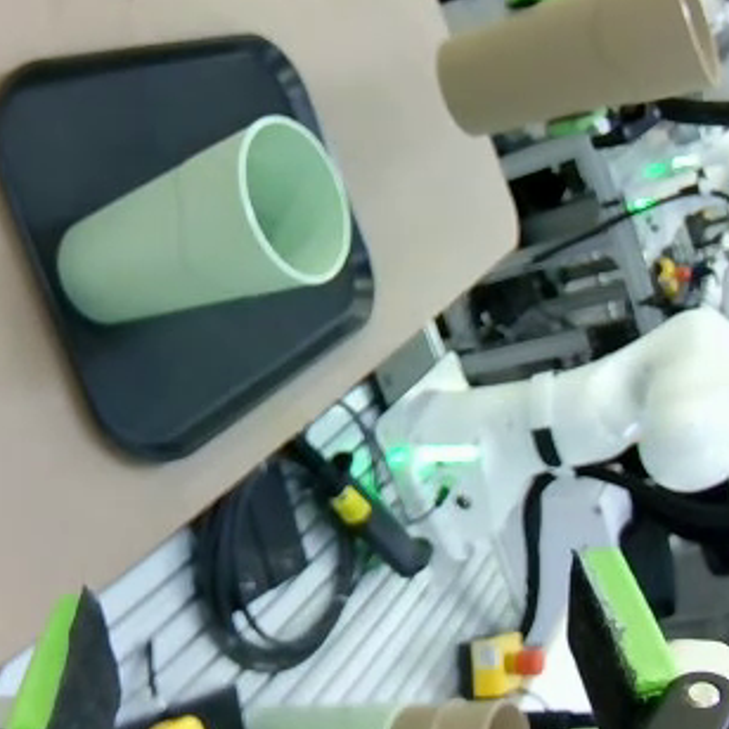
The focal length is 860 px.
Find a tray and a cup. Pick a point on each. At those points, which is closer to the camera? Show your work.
Tray: at (88, 128), depth ≈ 54.7 cm
Cup: at (244, 218), depth ≈ 39.4 cm
Depths: 39.4 < 54.7
Closer: cup
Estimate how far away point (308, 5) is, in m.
0.808
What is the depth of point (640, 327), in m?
2.185
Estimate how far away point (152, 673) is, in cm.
64.3
